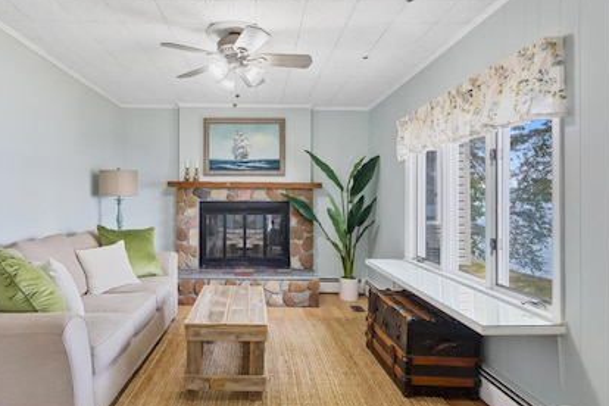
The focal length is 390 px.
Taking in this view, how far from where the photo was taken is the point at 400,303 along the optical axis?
301 cm

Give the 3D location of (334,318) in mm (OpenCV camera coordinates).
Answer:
(284, 1237, 4210)

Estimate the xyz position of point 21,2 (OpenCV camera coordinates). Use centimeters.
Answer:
(-181, -128, 226)

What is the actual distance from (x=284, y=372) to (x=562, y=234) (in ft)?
6.19

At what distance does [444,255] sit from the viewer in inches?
134

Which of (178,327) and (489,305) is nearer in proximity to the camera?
(489,305)

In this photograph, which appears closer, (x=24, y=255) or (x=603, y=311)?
(x=603, y=311)

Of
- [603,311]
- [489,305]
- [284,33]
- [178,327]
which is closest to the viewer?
[603,311]

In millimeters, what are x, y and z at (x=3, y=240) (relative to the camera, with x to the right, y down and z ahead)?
(-2185, 273, 2527)

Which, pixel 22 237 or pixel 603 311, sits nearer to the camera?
pixel 603 311

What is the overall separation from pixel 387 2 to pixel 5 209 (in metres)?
2.98

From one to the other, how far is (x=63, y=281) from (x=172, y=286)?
1.57 metres

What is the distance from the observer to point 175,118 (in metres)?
5.03

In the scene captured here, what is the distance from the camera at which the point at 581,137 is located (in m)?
2.00

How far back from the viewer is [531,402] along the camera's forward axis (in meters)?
2.24

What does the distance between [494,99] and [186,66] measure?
100 inches

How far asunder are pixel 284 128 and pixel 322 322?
8.26 feet

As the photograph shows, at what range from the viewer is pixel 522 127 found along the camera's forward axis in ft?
8.21

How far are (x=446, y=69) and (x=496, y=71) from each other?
0.86m

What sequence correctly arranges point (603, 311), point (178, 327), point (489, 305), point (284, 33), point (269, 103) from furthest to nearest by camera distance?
point (269, 103)
point (178, 327)
point (284, 33)
point (489, 305)
point (603, 311)

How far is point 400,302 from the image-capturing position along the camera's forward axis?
3.05 m

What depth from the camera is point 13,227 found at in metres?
2.66

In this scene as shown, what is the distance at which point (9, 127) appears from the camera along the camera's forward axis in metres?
2.61
